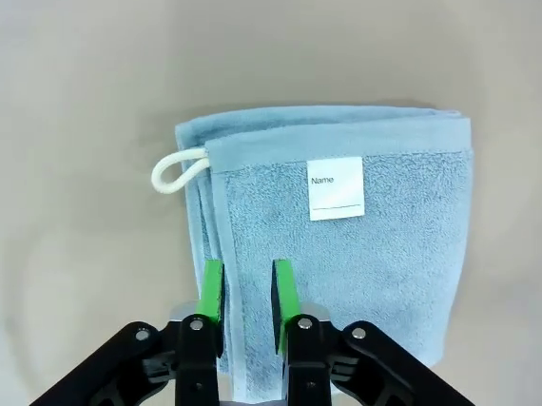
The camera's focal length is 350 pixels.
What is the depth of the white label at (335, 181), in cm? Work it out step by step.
Physical size ~ 3.3 cm
Endpoints: (334, 158), (338, 218)
Apparent size = sqrt((338 - 334)**2 + (218 - 158)**2) = 60 px
Distance from the camera = focal length * physical size / apparent size = 350 * 3.3 / 60 = 19.2 cm
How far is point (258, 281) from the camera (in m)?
0.193
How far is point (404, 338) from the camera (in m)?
0.185
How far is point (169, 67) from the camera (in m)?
0.190
